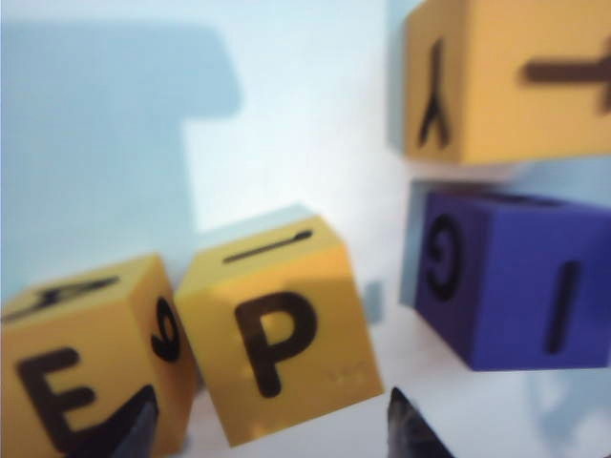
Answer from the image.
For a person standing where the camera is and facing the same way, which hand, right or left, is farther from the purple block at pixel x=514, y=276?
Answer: left
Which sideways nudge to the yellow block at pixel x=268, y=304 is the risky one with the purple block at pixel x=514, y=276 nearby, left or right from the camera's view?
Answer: right
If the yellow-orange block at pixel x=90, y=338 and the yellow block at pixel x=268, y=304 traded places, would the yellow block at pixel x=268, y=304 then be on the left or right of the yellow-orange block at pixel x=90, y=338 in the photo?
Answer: left
